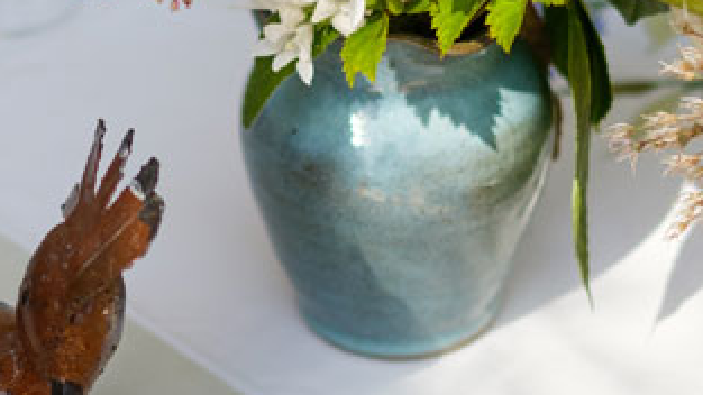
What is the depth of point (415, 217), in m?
0.73
